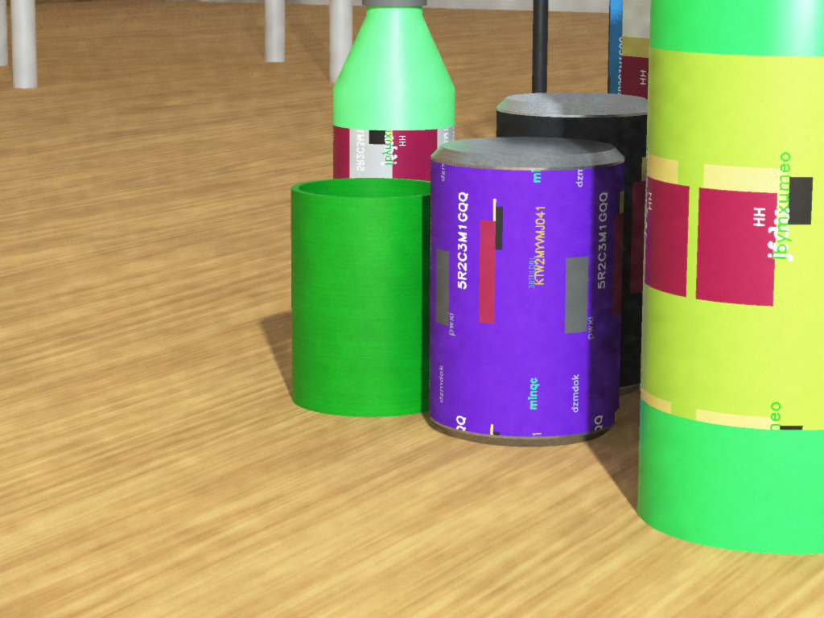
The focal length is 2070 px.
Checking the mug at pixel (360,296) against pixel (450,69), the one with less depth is the mug at pixel (360,296).
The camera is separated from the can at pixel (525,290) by 76.3 cm.
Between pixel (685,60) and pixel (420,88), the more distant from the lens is pixel (420,88).
